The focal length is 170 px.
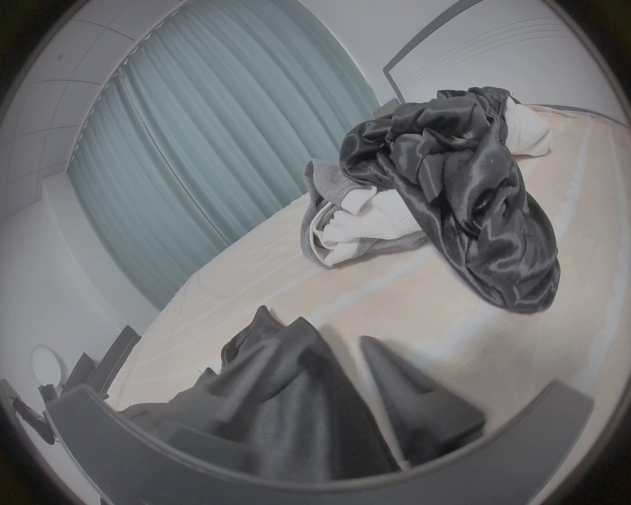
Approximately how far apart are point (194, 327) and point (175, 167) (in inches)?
58.68

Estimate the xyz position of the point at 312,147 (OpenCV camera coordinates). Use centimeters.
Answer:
(-2.5, -80.0, 117.1)

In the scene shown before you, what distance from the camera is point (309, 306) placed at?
177mm

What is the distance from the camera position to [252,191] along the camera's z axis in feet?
4.185

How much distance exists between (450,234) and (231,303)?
0.335m

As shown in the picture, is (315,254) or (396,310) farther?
(315,254)

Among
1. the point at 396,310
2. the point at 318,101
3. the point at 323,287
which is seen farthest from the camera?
the point at 318,101

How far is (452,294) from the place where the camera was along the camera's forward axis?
0.098m

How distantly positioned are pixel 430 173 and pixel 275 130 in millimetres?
1367

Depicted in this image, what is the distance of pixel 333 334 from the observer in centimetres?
13.1

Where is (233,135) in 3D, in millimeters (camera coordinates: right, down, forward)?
(-622, -893, 1060)

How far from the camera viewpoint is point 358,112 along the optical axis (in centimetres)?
107.5

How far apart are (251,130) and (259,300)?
1340 millimetres

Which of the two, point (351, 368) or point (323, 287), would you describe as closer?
point (351, 368)

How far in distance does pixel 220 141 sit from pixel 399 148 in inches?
57.90

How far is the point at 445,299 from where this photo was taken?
98 mm

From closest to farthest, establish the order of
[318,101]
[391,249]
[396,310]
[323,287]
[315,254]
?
[396,310] → [391,249] → [323,287] → [315,254] → [318,101]

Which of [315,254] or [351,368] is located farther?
[315,254]

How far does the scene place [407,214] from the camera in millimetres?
128

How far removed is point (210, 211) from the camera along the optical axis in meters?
1.301

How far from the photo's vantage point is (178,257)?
4.752ft

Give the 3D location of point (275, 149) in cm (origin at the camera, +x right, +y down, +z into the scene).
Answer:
(-29.9, -78.2, 115.0)

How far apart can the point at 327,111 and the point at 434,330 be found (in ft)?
4.847
